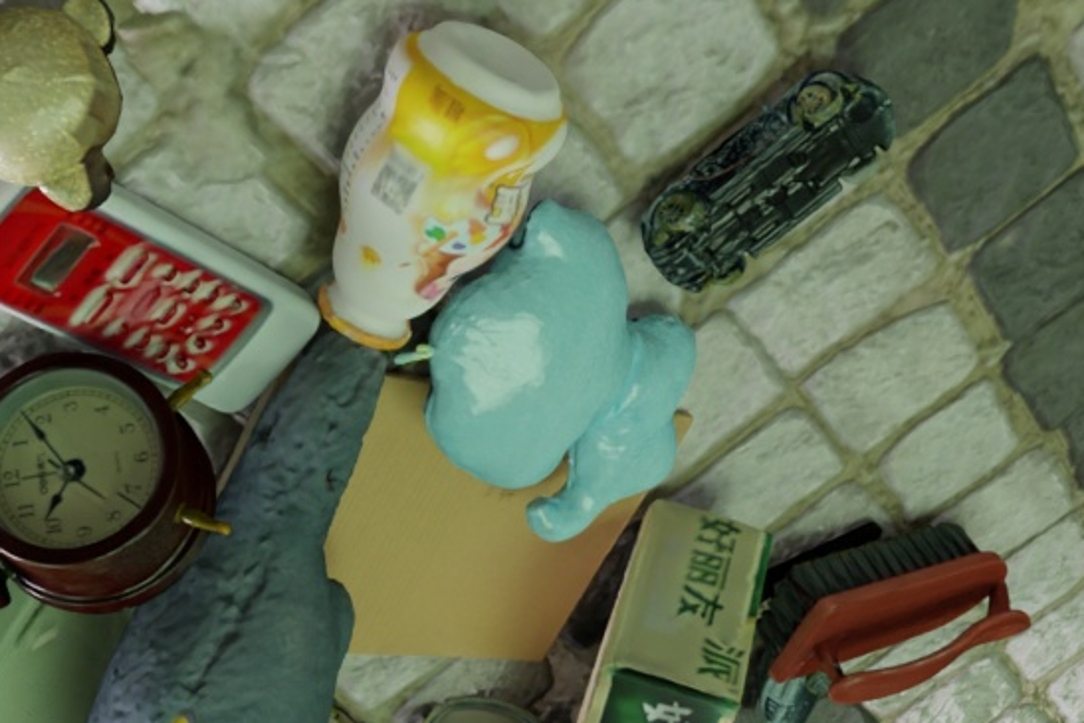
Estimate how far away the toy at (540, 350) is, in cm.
70.8
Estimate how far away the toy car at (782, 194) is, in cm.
68.8
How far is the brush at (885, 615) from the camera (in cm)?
91.4
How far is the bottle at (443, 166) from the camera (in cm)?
60.8
